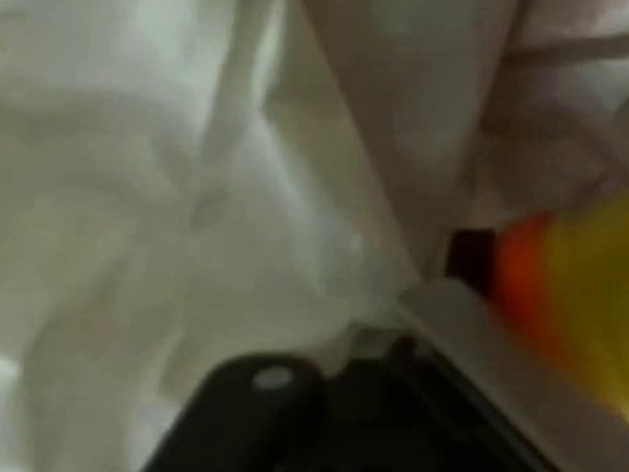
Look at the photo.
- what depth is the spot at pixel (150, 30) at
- Around 141 mm.
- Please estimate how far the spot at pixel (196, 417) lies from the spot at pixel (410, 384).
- Around 24 mm, point to point.
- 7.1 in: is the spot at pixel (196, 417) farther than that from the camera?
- No
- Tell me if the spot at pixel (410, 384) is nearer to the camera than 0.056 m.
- No
